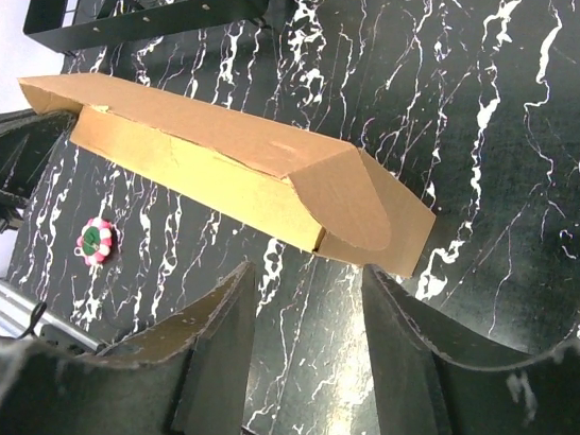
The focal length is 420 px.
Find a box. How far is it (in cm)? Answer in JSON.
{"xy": [314, 192], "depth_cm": 19.0}
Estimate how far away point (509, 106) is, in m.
0.353
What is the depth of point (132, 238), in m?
0.568
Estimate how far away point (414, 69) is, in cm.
40.0
